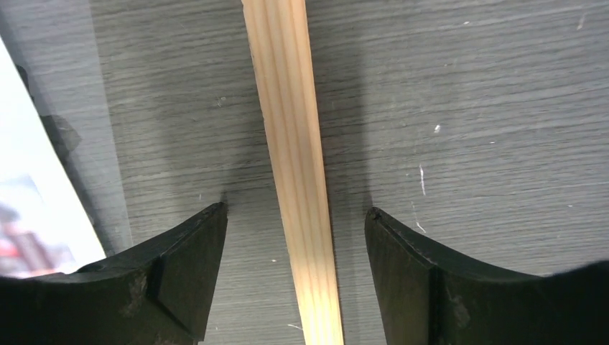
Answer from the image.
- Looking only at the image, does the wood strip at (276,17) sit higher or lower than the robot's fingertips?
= higher
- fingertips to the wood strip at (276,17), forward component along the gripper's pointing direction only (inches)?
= 1
